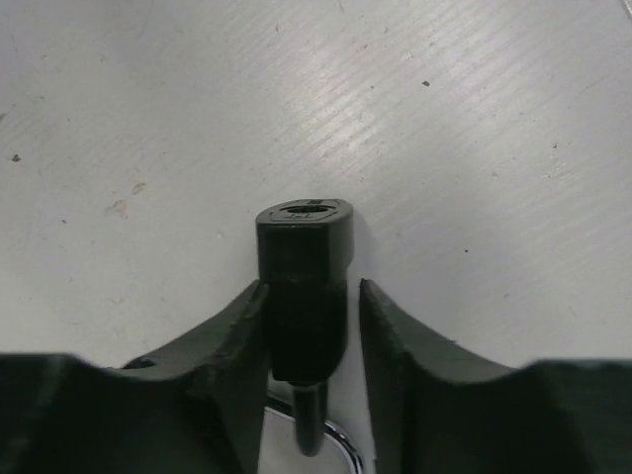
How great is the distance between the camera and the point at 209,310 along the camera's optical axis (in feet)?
0.560

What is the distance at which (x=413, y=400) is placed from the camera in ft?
0.202

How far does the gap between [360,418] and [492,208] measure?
102 mm

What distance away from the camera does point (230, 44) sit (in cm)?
15.6

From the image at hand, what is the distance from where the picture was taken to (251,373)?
0.099 metres

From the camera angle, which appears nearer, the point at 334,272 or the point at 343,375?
the point at 334,272

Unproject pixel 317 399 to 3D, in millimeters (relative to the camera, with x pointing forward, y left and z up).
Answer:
(128, 0, -53)

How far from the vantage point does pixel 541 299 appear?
15.0 centimetres

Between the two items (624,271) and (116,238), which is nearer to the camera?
(624,271)

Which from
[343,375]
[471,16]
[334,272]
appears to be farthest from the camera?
[343,375]

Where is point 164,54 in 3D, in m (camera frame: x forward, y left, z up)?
(0.161, 0.061, 0.074)

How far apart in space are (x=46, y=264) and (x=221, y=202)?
0.091 meters

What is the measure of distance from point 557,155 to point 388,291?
0.262 feet

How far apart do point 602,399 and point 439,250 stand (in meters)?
0.126

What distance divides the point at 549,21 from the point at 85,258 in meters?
0.208

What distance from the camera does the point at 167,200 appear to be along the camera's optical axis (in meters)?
0.168

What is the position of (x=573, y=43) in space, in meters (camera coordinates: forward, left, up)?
(0.139, -0.091, 0.068)

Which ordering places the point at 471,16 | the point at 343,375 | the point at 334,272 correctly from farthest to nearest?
the point at 343,375 > the point at 471,16 > the point at 334,272

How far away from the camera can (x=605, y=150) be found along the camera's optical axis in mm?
141

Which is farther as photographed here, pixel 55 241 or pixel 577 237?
pixel 55 241

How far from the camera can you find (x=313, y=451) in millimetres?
138

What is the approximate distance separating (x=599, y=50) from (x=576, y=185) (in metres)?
0.047

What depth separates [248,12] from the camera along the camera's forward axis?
0.154 m
